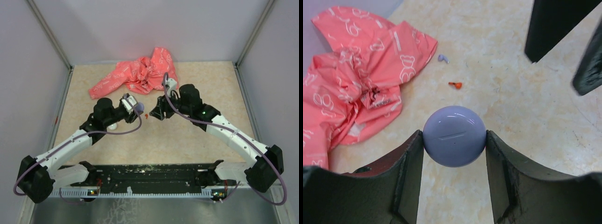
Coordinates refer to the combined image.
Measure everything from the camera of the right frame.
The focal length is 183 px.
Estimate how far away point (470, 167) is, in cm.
33.0
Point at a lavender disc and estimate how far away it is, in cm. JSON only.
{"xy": [454, 136], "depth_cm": 12.9}
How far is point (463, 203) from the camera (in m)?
0.307
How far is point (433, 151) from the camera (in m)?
0.134
